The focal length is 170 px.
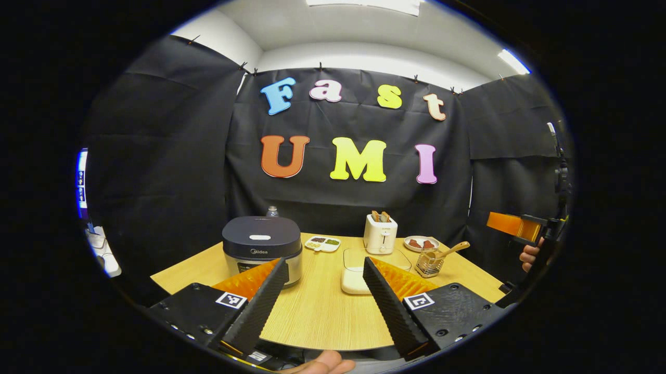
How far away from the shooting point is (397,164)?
91.7 cm

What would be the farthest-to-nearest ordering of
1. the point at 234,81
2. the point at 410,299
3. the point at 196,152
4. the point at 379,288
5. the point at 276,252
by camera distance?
the point at 234,81 → the point at 196,152 → the point at 276,252 → the point at 379,288 → the point at 410,299

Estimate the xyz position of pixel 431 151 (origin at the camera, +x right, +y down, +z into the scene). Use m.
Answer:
(0.605, -0.252, 0.869)

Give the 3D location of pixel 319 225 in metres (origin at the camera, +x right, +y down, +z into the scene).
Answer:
(-0.076, 0.246, 0.944)

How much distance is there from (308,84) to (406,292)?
129.5cm

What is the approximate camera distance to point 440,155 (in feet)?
2.823

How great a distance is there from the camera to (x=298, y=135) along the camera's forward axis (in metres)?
0.962

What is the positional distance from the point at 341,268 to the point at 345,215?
0.443m

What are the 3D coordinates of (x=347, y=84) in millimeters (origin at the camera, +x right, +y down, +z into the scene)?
(109, -827, 958)

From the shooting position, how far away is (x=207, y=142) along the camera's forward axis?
76.2cm

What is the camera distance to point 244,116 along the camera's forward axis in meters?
0.930

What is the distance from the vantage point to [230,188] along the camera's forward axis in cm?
94.8

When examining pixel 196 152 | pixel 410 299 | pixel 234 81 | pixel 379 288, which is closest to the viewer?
pixel 410 299

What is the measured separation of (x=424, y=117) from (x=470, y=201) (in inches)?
27.97

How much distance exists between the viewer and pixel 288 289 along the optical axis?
1.225 ft

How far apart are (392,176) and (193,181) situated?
3.795 feet

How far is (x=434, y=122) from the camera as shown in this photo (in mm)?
867

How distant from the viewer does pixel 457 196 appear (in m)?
0.854

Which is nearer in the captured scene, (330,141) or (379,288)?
(379,288)

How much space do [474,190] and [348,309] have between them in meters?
1.072

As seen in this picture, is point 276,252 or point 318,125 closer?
point 276,252

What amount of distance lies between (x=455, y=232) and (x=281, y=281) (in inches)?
46.40
